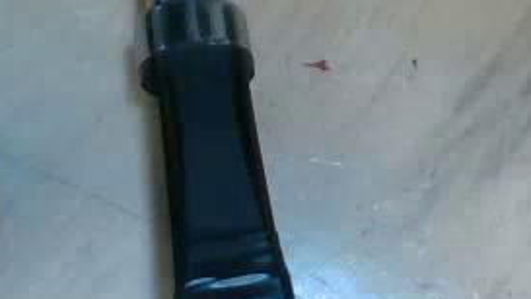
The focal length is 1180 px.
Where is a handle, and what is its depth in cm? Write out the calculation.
Location: (232, 278)
Endpoints: (172, 212), (267, 195)
Span in pixels = sqrt((267 - 172)^2 + (212 - 195)^2) = 97 px
Physical span: about 2.1 cm
Depth = focal length * physical span / span in pixels = 1180 * 2.1 / 97 = 25.5 cm
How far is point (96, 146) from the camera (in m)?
0.27
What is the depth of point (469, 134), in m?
0.29
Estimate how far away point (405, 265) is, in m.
0.28
